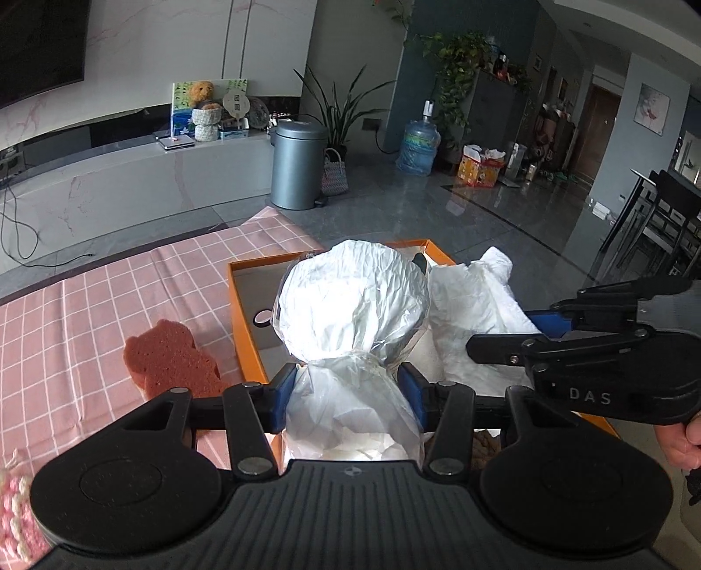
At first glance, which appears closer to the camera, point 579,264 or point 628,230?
point 579,264

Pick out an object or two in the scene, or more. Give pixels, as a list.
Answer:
- orange box (243, 324)

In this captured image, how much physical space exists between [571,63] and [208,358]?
18.649ft

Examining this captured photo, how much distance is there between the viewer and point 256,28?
3.899ft

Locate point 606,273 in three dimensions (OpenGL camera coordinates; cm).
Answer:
(168.3, 12.0, -168.2)

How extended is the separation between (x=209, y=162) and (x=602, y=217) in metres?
3.890

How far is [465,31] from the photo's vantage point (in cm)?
192.0

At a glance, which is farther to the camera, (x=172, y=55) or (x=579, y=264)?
(x=579, y=264)

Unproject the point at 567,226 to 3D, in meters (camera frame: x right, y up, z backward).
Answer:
(1.745, 0.527, -2.200)

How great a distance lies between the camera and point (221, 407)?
0.274 ft

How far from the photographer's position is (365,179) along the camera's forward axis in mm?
2007

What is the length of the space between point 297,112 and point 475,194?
137.4cm

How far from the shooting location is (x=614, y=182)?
2754mm

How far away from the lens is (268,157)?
1455mm

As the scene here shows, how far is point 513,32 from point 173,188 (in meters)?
3.410

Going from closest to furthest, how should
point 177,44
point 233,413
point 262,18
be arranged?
point 233,413 < point 177,44 < point 262,18

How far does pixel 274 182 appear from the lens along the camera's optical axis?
146.8 centimetres

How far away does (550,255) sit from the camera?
167.2 cm
